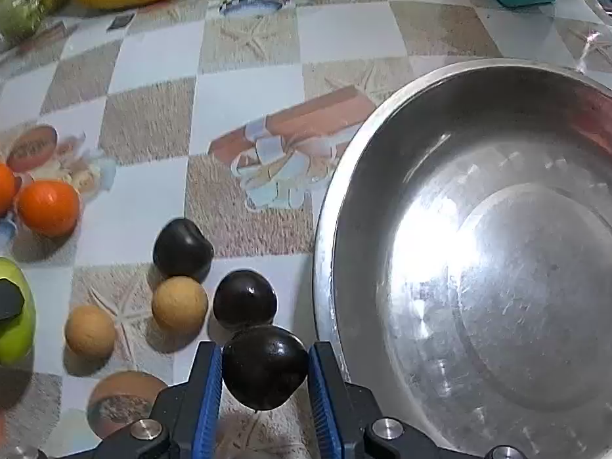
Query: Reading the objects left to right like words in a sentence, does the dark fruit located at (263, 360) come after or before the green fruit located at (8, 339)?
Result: after
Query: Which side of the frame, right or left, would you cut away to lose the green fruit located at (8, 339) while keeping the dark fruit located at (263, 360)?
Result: left
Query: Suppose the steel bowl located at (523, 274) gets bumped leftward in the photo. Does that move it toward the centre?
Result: yes
